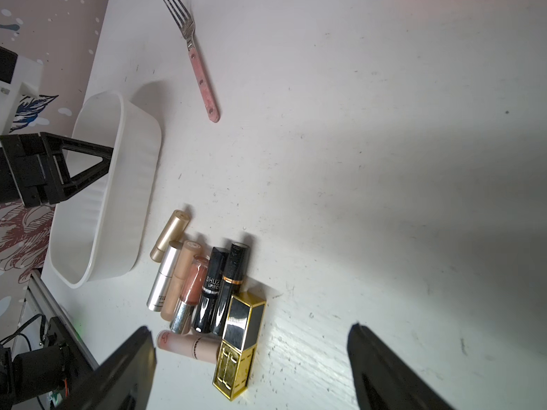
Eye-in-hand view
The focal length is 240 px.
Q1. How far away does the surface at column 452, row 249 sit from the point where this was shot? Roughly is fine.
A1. 0.16 meters.

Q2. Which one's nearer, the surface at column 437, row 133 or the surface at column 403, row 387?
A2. The surface at column 403, row 387.

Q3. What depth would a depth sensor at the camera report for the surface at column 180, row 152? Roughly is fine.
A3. 0.30 meters.

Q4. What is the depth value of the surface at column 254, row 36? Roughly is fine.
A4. 0.26 meters.

